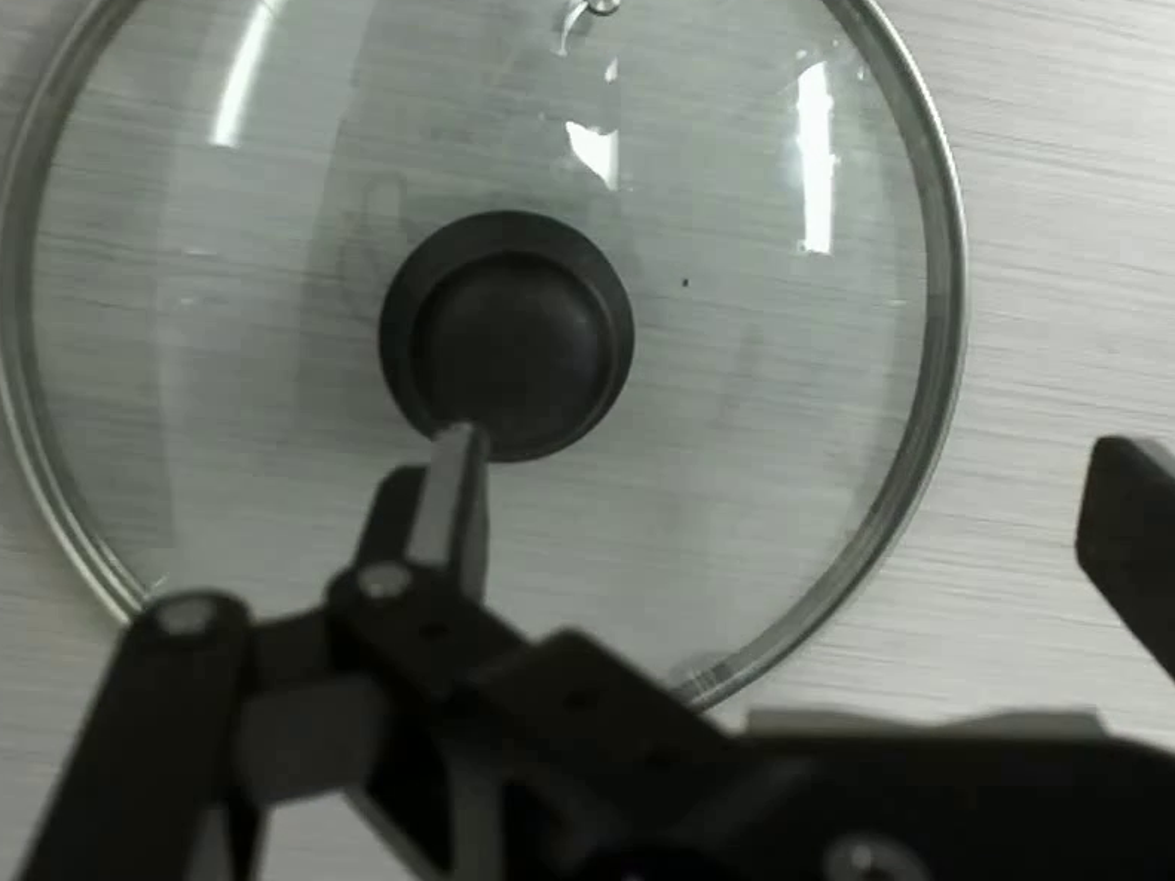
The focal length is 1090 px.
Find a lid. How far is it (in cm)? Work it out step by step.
Location: (485, 158)
Edge pixels: (11, 162), (963, 310)
Size in pixels = sqrt((963 - 11)**2 + (310 - 162)**2) = 963 px
True size ~ 24.8 cm
Depth = focal length * true size / size in pixels = 1090 * 24.8 / 963 = 28.1 cm
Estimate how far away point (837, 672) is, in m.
0.31
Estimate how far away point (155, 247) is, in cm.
27.8
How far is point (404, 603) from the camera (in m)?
0.11
